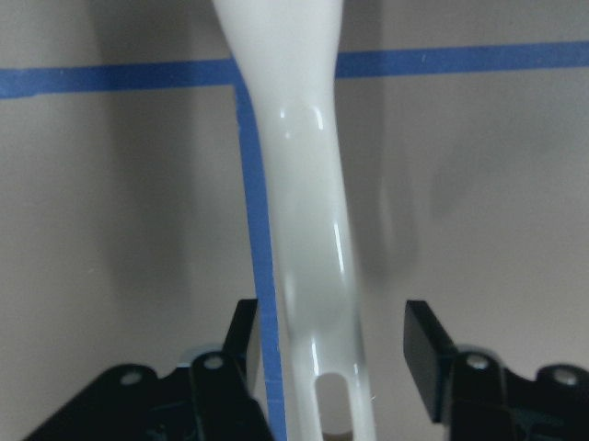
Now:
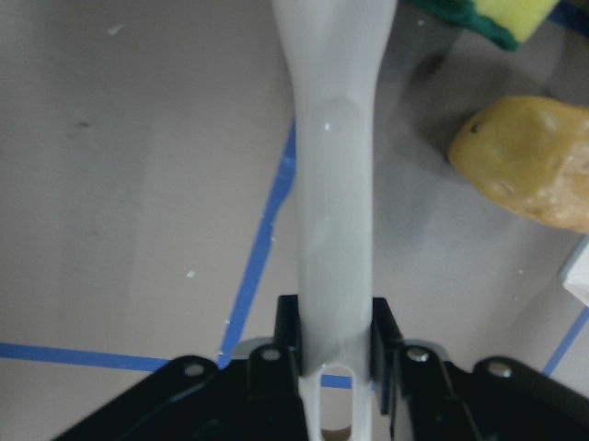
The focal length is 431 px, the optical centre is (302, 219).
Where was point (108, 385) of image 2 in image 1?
out of view
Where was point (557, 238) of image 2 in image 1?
out of view
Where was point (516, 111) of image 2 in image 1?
out of view
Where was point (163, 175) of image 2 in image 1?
out of view
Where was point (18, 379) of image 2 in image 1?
[567, 98]
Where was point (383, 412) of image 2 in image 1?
on the gripper
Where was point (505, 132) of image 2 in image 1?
out of view
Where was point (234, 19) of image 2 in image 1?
out of view
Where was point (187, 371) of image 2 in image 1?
on the gripper
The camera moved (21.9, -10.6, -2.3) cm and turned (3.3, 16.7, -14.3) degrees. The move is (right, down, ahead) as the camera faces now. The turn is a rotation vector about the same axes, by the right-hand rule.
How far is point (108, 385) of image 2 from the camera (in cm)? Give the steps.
Same point in image 1: out of view, so can't triangulate
Depth by eye ≈ 24.8 cm
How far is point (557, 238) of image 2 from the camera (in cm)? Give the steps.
Same point in image 1: out of view, so can't triangulate
Depth by eye ≈ 26.8 cm
